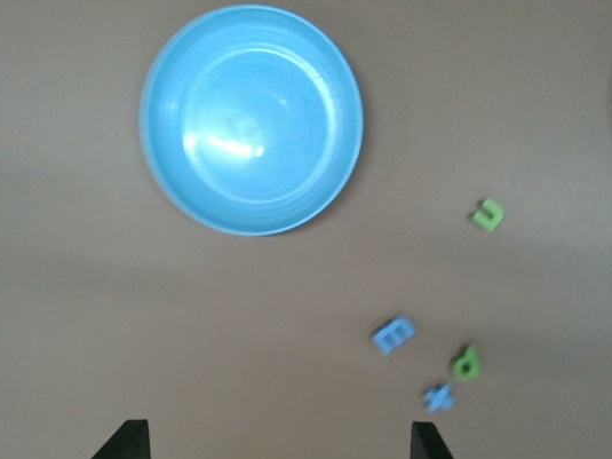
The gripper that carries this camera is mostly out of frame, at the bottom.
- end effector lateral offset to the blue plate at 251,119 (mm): left by 43
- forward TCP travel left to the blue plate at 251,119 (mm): 268
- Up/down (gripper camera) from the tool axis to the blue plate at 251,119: up
